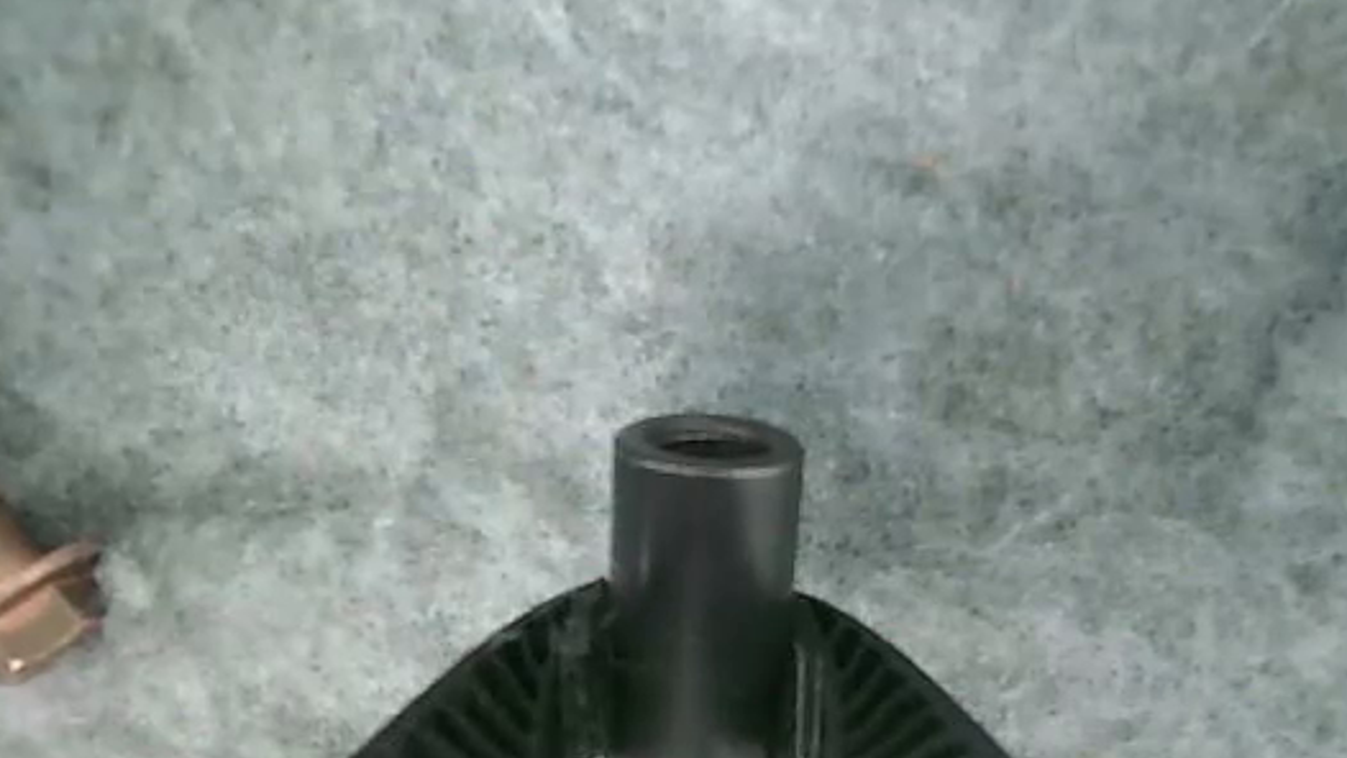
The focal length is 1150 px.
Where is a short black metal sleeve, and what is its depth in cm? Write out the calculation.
Position in the image: (705, 487)
Edges: (613, 605), (792, 613)
Size in the image = sqrt((792 - 613)^2 + (613 - 605)^2) = 179 px
Real size: about 1.8 cm
Distance = focal length * real size / size in the image = 1150 * 1.8 / 179 = 11.6 cm
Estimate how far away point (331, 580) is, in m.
0.144
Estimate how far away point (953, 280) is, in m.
0.133
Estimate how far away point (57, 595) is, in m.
0.135
